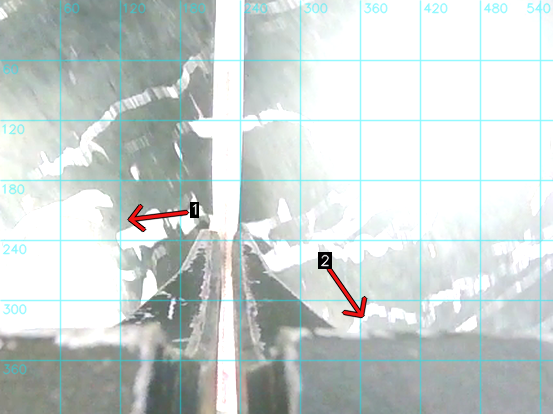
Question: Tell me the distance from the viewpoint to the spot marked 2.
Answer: 6.5 inches.

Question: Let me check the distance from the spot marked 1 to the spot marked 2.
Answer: 3.1 inches.

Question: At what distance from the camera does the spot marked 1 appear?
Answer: 5.8 inches.

